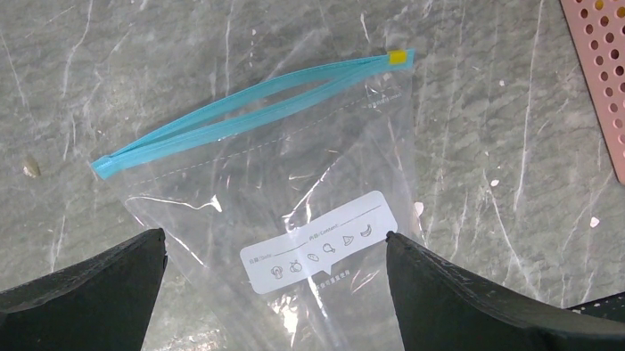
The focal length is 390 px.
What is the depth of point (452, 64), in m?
0.359
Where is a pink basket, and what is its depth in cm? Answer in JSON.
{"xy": [617, 21], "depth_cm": 31.3}
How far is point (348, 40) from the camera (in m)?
0.353
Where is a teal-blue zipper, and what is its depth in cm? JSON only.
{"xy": [176, 137], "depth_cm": 28.0}
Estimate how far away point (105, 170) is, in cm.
27.3
